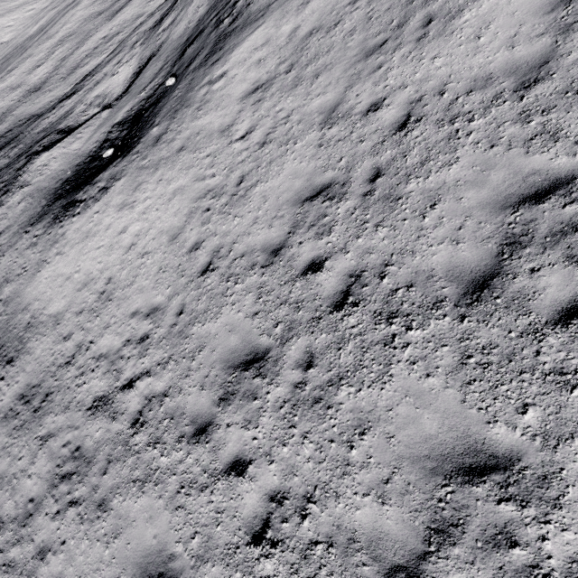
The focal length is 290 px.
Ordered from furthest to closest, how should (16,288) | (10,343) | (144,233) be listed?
(16,288) → (10,343) → (144,233)

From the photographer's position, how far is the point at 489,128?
5223mm

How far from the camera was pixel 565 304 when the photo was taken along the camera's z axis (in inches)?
152

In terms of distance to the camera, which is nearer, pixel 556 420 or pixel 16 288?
pixel 556 420

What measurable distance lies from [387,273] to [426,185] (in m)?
1.87

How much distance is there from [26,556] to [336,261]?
1021 cm

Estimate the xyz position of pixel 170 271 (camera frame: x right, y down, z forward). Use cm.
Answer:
(-357, -53, 869)

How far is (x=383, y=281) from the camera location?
526 cm

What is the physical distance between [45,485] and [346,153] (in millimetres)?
11510

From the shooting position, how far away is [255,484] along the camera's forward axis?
5.12 metres

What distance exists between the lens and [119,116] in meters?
17.6

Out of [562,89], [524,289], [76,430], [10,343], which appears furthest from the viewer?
[10,343]

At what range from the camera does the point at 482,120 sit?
17.5 feet

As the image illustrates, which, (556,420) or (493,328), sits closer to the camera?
(556,420)

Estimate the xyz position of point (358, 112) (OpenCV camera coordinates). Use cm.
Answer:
(169, -431, 706)

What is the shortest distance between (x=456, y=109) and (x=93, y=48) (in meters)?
96.9

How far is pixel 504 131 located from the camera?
5.07 m

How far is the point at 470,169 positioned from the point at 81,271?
12753 mm

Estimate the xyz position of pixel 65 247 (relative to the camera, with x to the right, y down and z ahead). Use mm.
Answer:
(-9559, -1757, 12359)

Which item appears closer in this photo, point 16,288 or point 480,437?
point 480,437

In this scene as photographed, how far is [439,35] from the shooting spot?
649cm

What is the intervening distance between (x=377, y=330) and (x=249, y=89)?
380 inches

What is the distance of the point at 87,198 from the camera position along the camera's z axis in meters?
13.3
